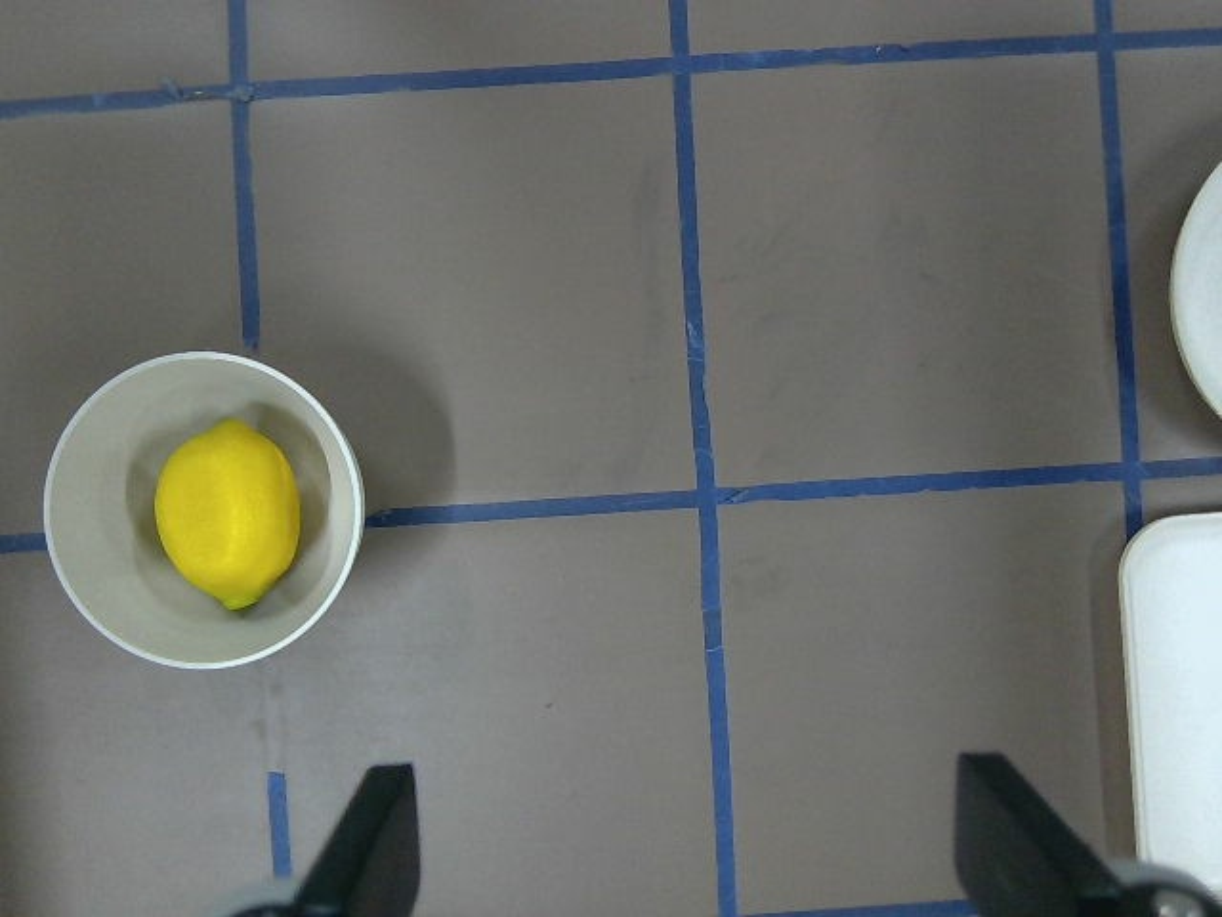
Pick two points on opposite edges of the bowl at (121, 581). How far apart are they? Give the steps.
Real size ≈ 15.0 cm
Opposite edges: (204, 352), (204, 667)
Size in the image = 667 - 352 = 315 px
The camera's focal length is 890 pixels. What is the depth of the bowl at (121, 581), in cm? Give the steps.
Depth = focal length × real size / size in the image = 890 × 15.0 / 315 = 42.4 cm
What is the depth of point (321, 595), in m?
0.46
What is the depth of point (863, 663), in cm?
49.6
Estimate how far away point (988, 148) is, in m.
0.49
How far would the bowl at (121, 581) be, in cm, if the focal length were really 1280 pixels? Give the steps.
Depth = focal length × real size / size in the image = 1280 × 15.0 / 315 = 61.0 cm
